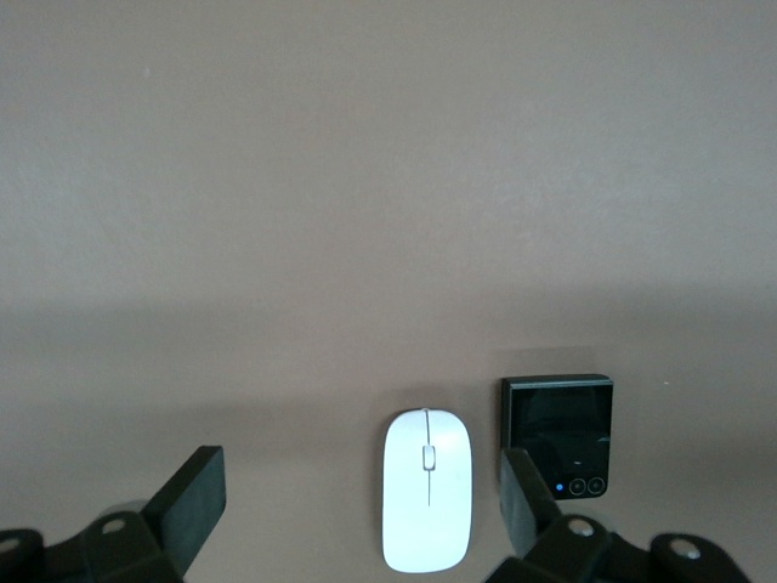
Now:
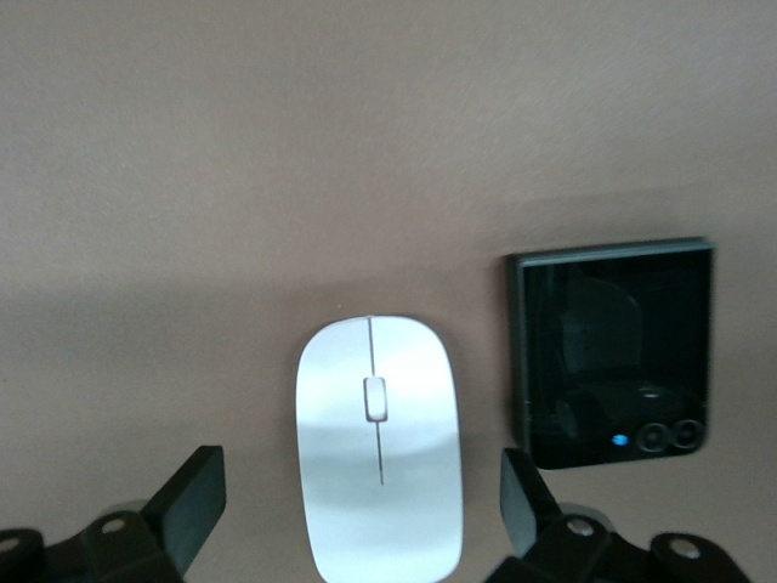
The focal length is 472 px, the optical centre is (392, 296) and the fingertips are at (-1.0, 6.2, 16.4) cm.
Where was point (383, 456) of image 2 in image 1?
[431, 490]
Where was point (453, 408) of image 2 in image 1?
[470, 465]
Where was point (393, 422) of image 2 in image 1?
[438, 471]
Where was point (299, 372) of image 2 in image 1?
[386, 439]
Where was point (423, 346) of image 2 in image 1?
[455, 429]
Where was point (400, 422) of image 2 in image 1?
[441, 471]
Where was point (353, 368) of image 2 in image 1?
[417, 439]
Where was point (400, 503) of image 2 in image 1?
[437, 517]
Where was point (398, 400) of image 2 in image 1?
[441, 459]
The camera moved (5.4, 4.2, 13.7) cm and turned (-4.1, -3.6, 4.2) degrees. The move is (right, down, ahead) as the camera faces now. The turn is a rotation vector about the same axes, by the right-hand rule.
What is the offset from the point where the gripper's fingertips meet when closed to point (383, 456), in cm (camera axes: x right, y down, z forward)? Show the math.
In image 1: (431, 490)
Lens distortion: small
With the camera's turn undone = (431, 490) rotated by (4.1, 3.6, -4.2) degrees = (472, 449)
Parallax in x = 472 - 383 = 89 px
Pixels from centre = 472 - 392 = 80 px
Depth = (focal length * move right - pixels from centre * move ahead) / parallax = (472 * 5.4 - 80 * 13.7) / 89 = (2548.8 - 1096) / 89 = 1452.8 / 89 = 16.3 cm
Right of the camera = (x - centre x) * depth / focal length = (383 - 392) * 16.3 / 472 = -0.3 cm
Down from the camera = (y - centre y) * depth / focal length = (456 - 296) * 16.3 / 472 = 5.5 cm
From the fingertips = (right, down, depth) - fingertips = (-0.3, 5.5, 16.3) - (-1.0, 6.2, 16.4) = (0.7, -0.7, -0.1) cm
If I closed now, would that point be between the fingertips? yes
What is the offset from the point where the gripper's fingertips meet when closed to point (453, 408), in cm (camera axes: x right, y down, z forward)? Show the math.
In image 1: (470, 465)
Lens distortion: small
With the camera's turn undone = (470, 465) rotated by (4.1, 3.6, -4.2) degrees = (510, 423)
Parallax in x = 510 - 453 = 57 px
Pixels from centre = 510 - 392 = 118 px
Depth = (focal length * move right - pixels from centre * move ahead) / parallax = (472 * 5.4 - 118 * 13.7) / 57 = (2548.8 - 1616.6) / 57 = 932.2 / 57 = 16.4 cm
Right of the camera = (x - centre x) * depth / focal length = (453 - 392) * 16.4 / 472 = 2.1 cm
Down from the camera = (y - centre y) * depth / focal length = (408 - 296) * 16.4 / 472 = 3.9 cm
From the fingertips = (right, down, depth) - fingertips = (2.1, 3.9, 16.4) - (-1.0, 6.2, 16.4) = (3.1, -2.3, 0.0) cm
If I closed now, would that point be between the fingertips? no
